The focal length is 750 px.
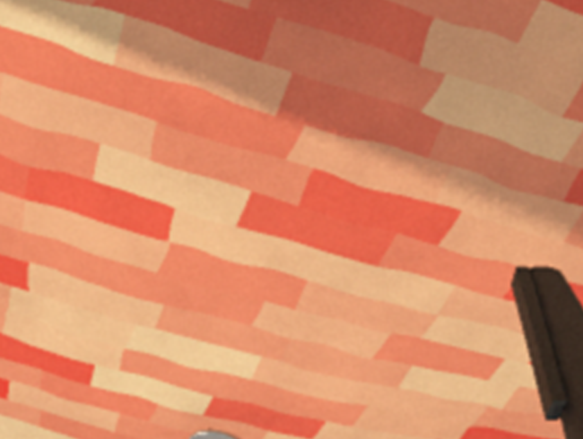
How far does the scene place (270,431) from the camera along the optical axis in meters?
0.34

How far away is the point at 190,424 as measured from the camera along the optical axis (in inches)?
13.48

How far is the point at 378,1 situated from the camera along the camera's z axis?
0.695ft

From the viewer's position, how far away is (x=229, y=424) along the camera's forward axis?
1.120 ft
